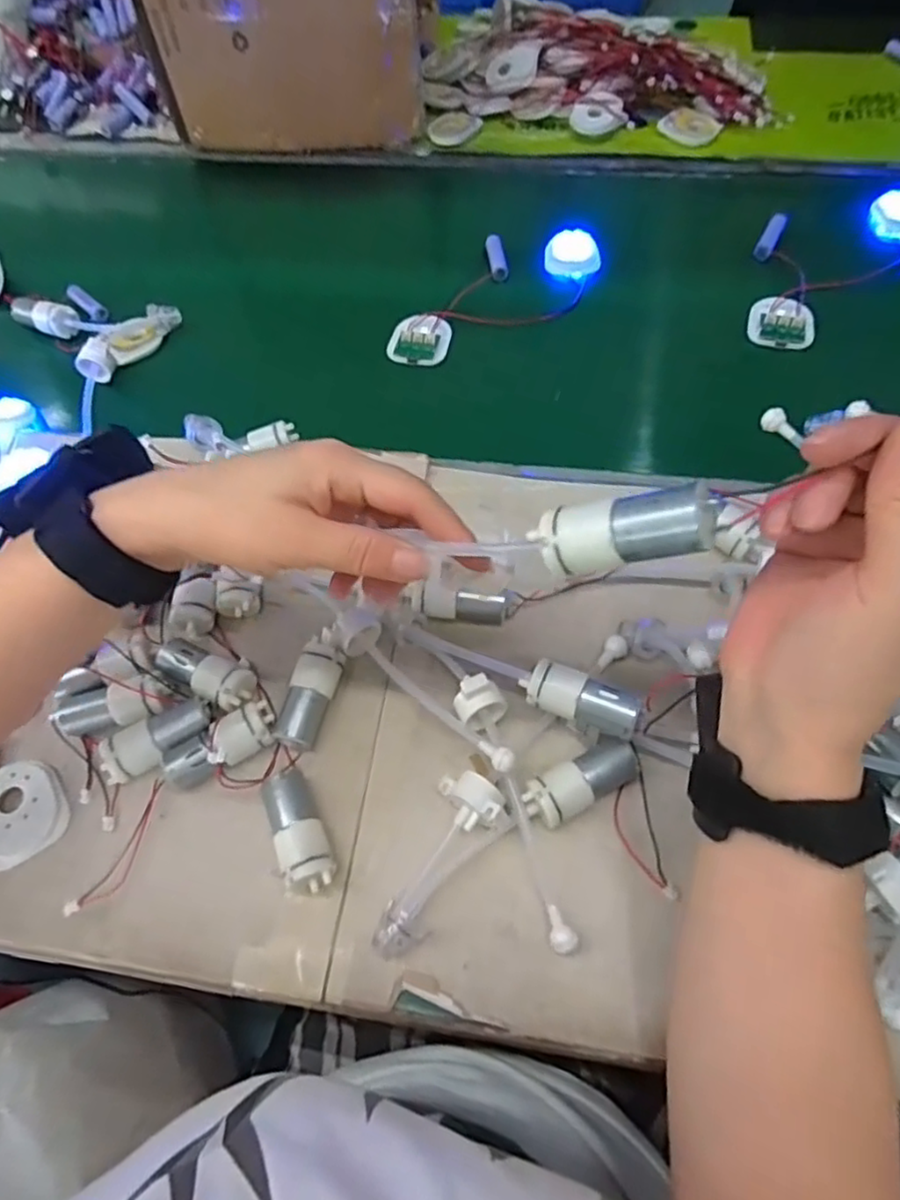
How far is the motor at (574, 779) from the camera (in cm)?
35.4
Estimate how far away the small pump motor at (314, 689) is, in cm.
39.0
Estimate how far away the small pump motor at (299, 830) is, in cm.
35.4
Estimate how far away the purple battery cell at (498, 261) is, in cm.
60.5
